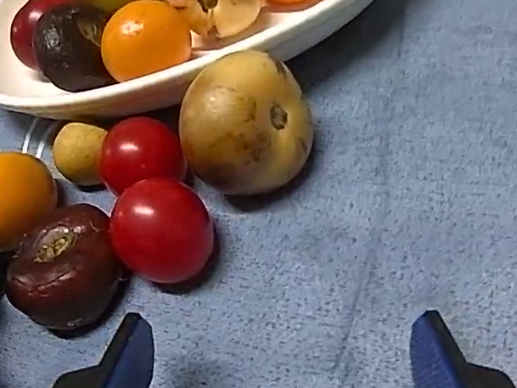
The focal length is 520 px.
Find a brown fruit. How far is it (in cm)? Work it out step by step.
Pixel: (245, 122)
Opposite edges: (212, 63), (276, 190)
Span in pixels = sqrt((276 - 212)^2 + (190 - 63)^2) = 142 px
Actual span: about 4.3 cm
Depth = focal length * actual span / span in pixels = 520 * 4.3 / 142 = 15.7 cm
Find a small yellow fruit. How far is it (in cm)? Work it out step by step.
Pixel: (77, 150)
Opposite edges: (74, 184), (81, 122)
Span in pixels = sqrt((81 - 74)^2 + (184 - 122)^2) = 62 px
Actual span: about 2.3 cm
Depth = focal length * actual span / span in pixels = 520 * 2.3 / 62 = 19.3 cm
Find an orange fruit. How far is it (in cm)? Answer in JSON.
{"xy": [8, 199], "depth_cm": 16.2}
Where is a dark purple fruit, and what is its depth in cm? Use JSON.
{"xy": [63, 265], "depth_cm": 14.4}
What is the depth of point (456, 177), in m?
0.155
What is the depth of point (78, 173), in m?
0.185
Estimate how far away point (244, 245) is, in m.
0.159
